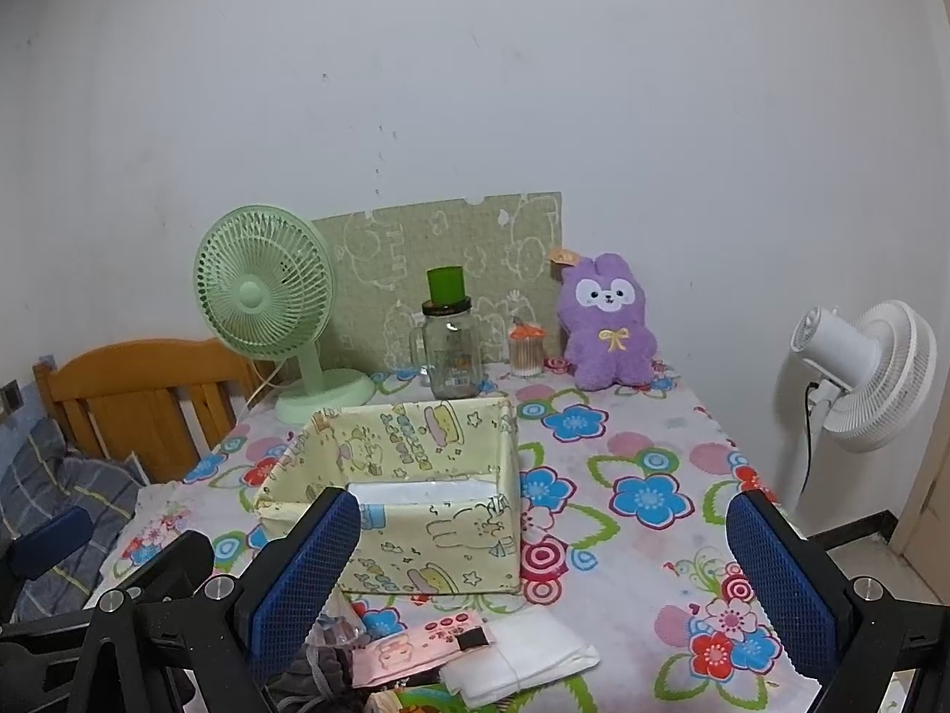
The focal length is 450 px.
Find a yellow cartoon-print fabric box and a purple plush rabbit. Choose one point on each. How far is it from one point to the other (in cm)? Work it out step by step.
Yellow cartoon-print fabric box: pixel (435, 547), depth ≈ 28.3 cm
Purple plush rabbit: pixel (611, 344), depth ≈ 62.8 cm
Offset in the image plane ≈ 23.1 cm
Depth offset = 62.8 - 28.3 = 34.5 cm
Straight-line distance = √(offset in the image plane² + depth offset²) = √(23.1² + 34.5²) = 41.5 cm
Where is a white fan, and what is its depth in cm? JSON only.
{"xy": [876, 364], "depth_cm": 60.8}
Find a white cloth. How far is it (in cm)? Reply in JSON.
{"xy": [531, 648], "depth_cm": 23.1}
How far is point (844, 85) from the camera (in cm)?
61.3
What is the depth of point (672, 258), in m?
0.735
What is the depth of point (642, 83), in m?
0.618
